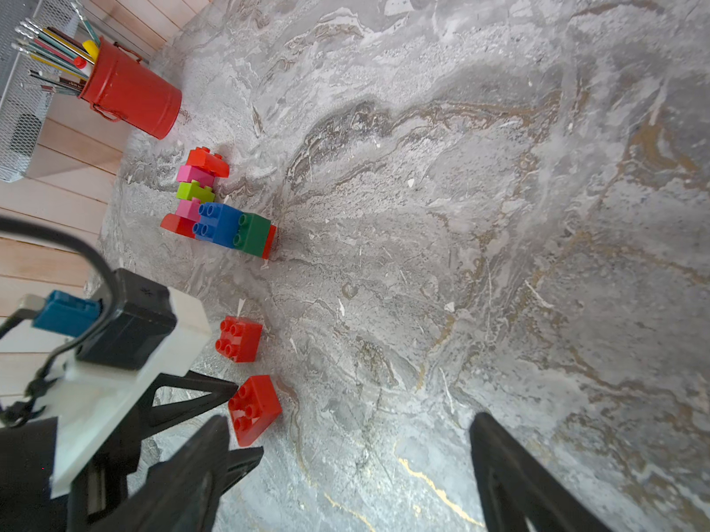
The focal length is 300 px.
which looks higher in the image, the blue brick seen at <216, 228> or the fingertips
The blue brick seen at <216, 228>.

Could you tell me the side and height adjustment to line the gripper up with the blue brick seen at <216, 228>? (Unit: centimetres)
11.6 cm to the left, 0.0 cm up.

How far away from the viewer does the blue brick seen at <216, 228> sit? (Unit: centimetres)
Roughly 24.9 cm.

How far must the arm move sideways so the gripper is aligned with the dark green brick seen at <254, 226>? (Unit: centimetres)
8.6 cm to the left.

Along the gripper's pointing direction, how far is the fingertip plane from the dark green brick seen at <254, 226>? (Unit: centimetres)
Roughly 18.1 cm.

